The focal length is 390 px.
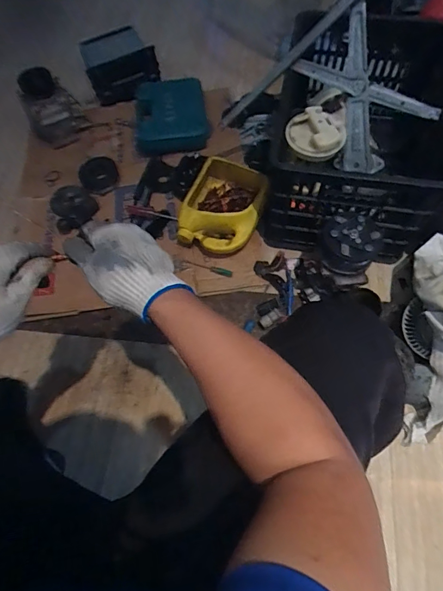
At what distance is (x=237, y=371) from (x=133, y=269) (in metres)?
0.141

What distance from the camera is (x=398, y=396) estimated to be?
46.5 cm

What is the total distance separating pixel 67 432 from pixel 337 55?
43.87 inches

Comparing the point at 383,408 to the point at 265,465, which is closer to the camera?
the point at 265,465

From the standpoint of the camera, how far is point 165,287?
14.81 inches

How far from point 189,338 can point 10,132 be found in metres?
1.002

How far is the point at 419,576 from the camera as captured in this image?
2.241 ft

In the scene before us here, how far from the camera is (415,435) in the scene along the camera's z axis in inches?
30.16

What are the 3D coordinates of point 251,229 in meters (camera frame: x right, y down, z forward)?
(0.069, -0.155, 0.913)

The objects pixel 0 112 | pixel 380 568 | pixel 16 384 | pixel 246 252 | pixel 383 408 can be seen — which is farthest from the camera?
pixel 0 112

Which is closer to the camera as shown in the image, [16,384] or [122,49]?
[16,384]

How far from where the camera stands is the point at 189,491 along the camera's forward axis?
16.17 inches

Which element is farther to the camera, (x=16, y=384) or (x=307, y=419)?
(x=16, y=384)

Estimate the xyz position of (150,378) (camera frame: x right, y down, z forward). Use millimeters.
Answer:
(-153, 179, 843)

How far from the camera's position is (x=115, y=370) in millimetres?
852

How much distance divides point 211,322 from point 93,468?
55.6 cm

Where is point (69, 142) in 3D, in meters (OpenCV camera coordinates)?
(-0.416, -0.419, 1.069)

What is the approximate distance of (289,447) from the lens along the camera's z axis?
1.020ft

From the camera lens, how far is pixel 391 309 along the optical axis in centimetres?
75.8

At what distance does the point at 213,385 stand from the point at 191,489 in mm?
146

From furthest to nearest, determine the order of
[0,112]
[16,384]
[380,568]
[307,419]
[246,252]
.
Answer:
[0,112], [246,252], [16,384], [307,419], [380,568]

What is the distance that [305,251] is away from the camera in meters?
0.951

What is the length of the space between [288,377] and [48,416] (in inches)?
26.14
